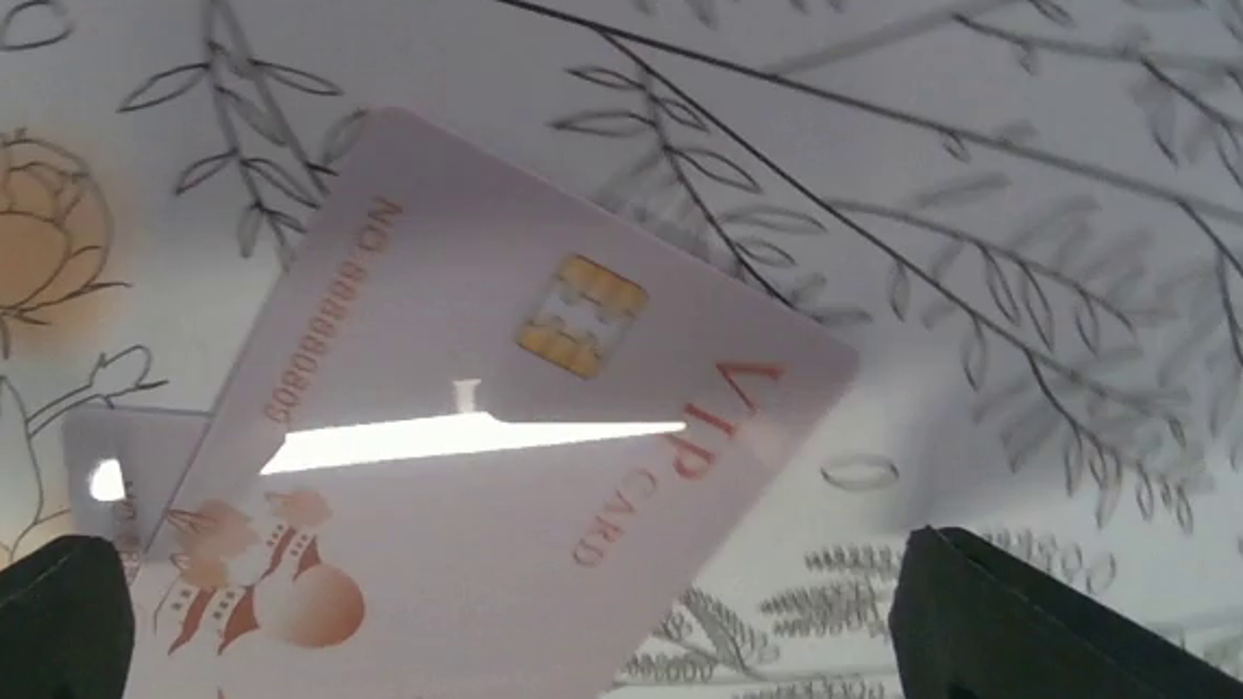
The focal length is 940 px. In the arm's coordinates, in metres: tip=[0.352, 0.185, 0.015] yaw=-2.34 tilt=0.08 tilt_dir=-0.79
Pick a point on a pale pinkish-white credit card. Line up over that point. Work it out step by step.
Pale pinkish-white credit card: pixel (405, 593)
Where the gripper would land: (522, 540)
Gap right in the image: about -0.013 m
Gap up in the image: about -0.007 m
Image right, in the arm's axes = (cos(yaw), sin(yaw)) = (cos(-2.34), sin(-2.34)) = (-0.696, -0.718)
Image up, in the arm's axes = (-sin(yaw), cos(yaw)) = (0.718, -0.696)
Move = gap right * image right + gap up * image up = -0.013 * (-0.696, -0.718) + (-0.007) * (0.718, -0.696) = (0.004, 0.014) m
Goal = tip + move = (0.352, 0.185) + (0.004, 0.014) = (0.356, 0.199) m
Length of the move = sqrt(0.004^2 + 0.014^2) = 0.015 m
Lined up before moving (within 0.02 m)? 0.015 < 0.02, so yes
